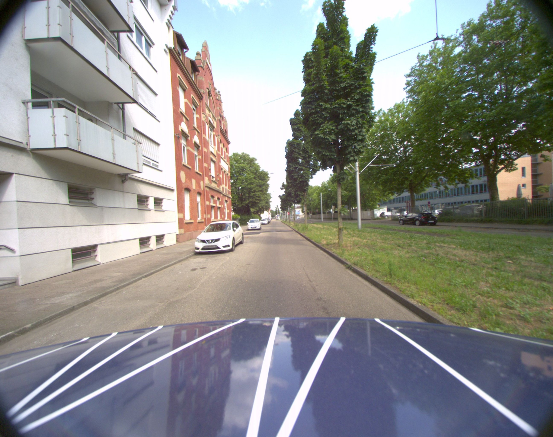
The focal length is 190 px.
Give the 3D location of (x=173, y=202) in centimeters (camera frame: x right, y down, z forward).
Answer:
(-662, -116, 1231)

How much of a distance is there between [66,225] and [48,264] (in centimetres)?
121

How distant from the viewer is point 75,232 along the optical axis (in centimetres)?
626

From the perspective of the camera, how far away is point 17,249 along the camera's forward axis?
190 inches

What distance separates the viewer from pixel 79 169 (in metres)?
6.43

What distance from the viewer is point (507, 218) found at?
16848mm

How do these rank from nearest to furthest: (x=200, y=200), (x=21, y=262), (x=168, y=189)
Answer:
(x=21, y=262) < (x=168, y=189) < (x=200, y=200)

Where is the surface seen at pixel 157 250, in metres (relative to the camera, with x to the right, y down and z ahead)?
(-6.44, 1.61, 10.43)

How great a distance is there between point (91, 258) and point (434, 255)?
39.2 ft

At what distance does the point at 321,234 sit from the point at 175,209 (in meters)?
10.7

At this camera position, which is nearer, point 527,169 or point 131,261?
point 131,261

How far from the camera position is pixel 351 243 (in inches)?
395

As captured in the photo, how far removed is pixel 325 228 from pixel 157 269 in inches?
705

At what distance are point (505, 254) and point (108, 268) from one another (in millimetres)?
13518

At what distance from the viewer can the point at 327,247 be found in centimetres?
920

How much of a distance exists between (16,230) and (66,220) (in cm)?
119

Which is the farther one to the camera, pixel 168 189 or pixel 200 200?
pixel 200 200

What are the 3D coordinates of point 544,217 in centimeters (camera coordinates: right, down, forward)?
(1962, -22, 1429)

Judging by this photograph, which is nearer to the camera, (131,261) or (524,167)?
(131,261)

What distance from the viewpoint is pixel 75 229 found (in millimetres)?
6247

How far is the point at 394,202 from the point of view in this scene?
6738cm

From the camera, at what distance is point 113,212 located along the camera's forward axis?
7.78 meters

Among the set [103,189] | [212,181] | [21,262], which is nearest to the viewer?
[21,262]
